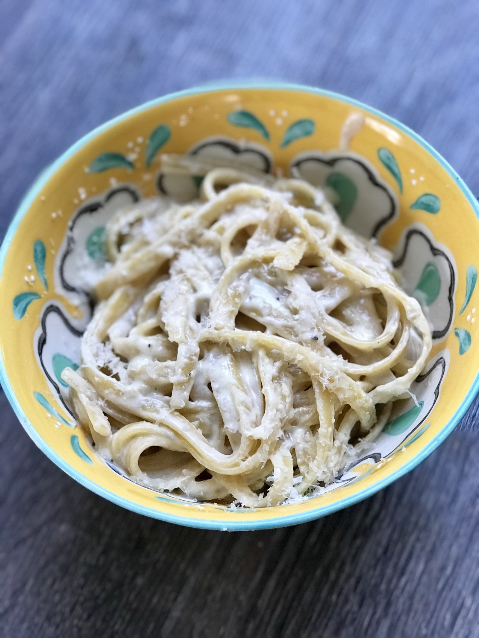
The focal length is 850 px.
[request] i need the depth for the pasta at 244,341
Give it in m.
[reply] Its depth is about 0.262 m.
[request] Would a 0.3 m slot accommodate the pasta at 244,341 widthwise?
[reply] yes
